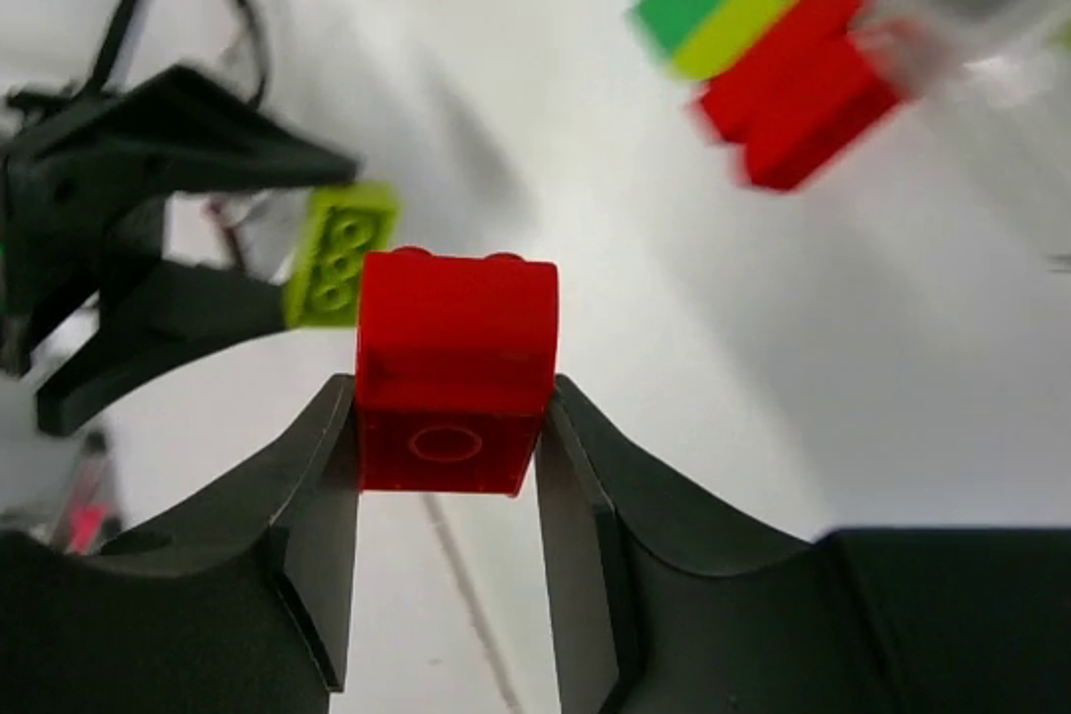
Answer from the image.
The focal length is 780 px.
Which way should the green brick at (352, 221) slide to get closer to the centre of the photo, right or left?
Right
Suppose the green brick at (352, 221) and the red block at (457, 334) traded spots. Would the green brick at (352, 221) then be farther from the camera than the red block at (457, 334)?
No
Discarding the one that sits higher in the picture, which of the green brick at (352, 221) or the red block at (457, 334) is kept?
The red block
